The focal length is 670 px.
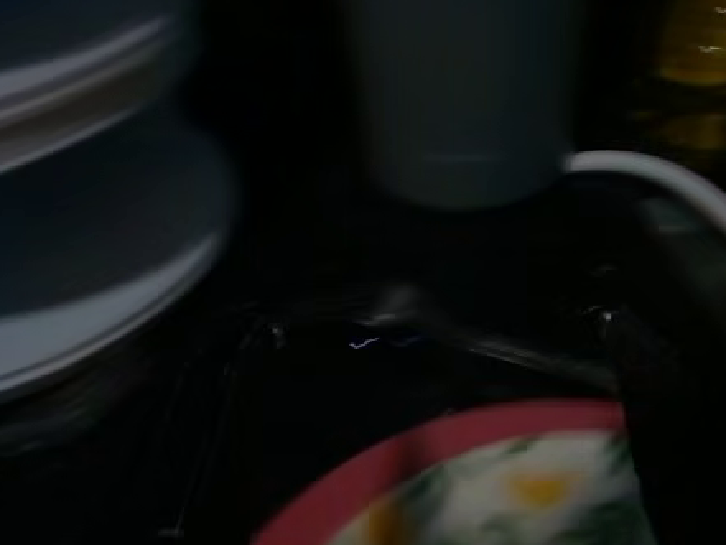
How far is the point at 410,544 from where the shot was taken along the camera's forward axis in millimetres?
188

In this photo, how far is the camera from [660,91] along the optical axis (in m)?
0.374

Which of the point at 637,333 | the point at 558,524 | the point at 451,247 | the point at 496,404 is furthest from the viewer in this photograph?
the point at 451,247

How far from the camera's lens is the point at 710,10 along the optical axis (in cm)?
34.5

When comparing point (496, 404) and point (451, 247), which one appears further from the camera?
point (451, 247)

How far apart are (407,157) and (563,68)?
82 mm

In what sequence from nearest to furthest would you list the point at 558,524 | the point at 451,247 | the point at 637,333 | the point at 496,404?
1. the point at 637,333
2. the point at 558,524
3. the point at 496,404
4. the point at 451,247

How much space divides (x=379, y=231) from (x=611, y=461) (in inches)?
6.25

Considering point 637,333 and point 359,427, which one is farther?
point 359,427

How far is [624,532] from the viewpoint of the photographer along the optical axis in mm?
187

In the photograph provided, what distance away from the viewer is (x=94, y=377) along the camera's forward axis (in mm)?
266

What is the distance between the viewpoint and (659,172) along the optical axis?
34.8 centimetres

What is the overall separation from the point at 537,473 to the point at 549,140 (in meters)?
0.178

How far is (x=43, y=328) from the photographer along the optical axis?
0.866 ft

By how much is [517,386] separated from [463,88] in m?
0.130

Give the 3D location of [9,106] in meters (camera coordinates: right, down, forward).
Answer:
(-0.103, -0.049, 0.197)

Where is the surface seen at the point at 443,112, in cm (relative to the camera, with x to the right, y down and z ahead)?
(3.6, -7.2, 30.2)

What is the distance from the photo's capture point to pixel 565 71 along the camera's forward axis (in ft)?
1.004

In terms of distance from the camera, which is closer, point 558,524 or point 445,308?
point 558,524

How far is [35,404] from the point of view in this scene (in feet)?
0.848

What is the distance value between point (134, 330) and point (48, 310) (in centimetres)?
3.4

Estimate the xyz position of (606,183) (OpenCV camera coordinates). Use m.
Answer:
(0.127, -0.047, 0.349)
